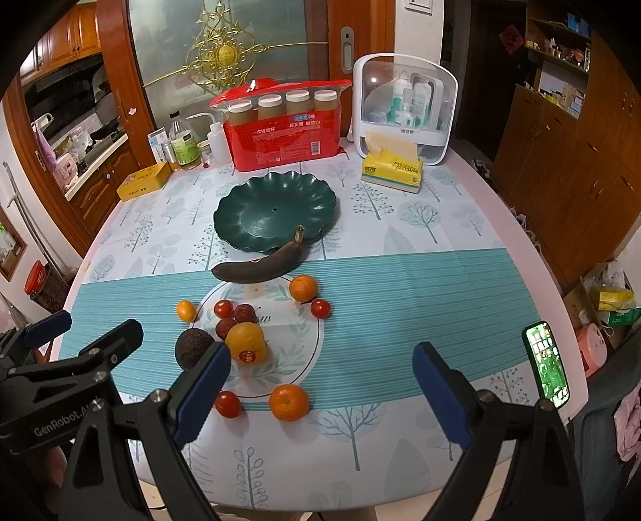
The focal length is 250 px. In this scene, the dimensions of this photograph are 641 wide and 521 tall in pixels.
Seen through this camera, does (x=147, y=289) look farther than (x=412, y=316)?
Yes

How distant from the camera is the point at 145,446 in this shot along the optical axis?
0.04m

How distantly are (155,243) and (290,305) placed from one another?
35.0 cm

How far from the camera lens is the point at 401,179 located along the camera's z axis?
0.49 m

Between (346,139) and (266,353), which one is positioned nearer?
(266,353)

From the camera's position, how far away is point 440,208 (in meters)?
0.47

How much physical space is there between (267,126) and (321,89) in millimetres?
159

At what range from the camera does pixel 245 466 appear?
0.22 metres

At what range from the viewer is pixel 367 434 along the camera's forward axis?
0.24 metres

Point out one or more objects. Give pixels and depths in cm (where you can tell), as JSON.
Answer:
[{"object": "sticker", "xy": [247, 356], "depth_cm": 27.0}, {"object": "empty dark green scalloped plate", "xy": [276, 210], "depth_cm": 46.6}, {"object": "phone", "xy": [547, 362]}, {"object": "dark avocado", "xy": [192, 346], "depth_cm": 25.6}, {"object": "blackened banana", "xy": [260, 266], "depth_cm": 35.7}]

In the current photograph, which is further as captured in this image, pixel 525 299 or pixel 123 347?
pixel 525 299

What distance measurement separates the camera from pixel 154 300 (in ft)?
1.18

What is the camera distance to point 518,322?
30.6 cm

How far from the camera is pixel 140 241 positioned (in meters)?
0.45

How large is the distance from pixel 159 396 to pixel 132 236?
23.33 inches

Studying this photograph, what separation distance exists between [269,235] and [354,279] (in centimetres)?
17.3

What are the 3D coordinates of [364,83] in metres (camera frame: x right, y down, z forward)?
(0.098, -0.439, 0.425)

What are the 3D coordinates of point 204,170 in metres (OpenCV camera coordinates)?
(-0.345, -0.308, 0.615)
